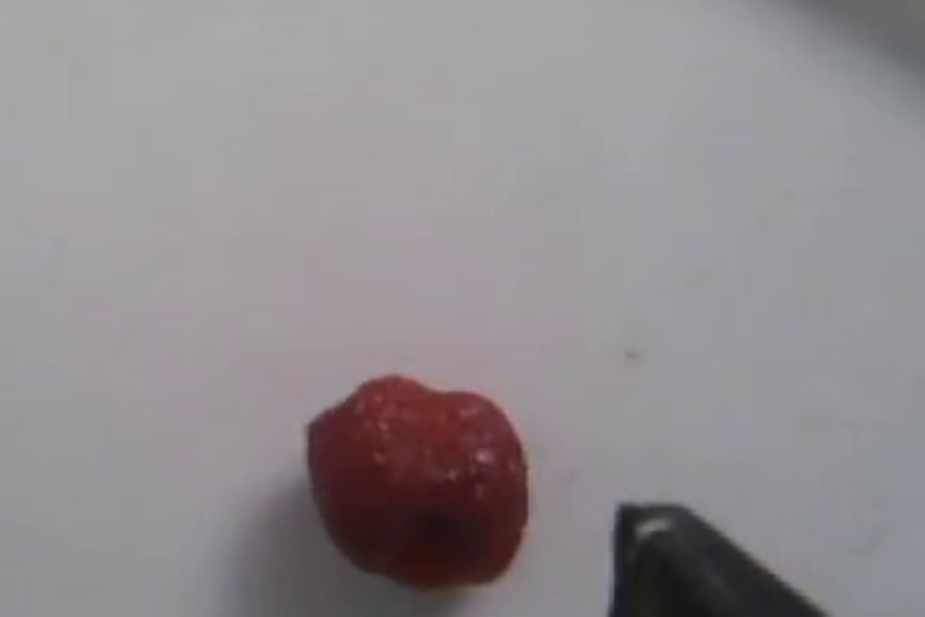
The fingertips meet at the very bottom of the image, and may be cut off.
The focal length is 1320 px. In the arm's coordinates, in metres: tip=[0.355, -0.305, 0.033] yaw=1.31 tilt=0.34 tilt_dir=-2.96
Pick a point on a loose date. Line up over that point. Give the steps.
Loose date: at (419, 481)
Where the gripper would land: (328, 529)
Error right in the picture: about 0.010 m
Error up in the picture: about 0.006 m
Picture right, in the arm's axes = (cos(yaw), sin(yaw)) = (cos(1.31), sin(1.31)) = (0.258, 0.966)
Picture up, in the arm's axes = (-sin(yaw), cos(yaw)) = (-0.966, 0.258)
Move = error right * picture right + error up * picture up = 0.010 * (0.258, 0.966) + 0.006 * (-0.966, 0.258) = (-0.003, 0.011) m
Goal = tip + move = (0.355, -0.305) + (-0.003, 0.011) = (0.352, -0.294) m
Distance to move = sqrt((-0.003)^2 + 0.011^2) = 0.011 m
Lined up to begin with (within 0.02 m)? 0.011 < 0.02, so yes
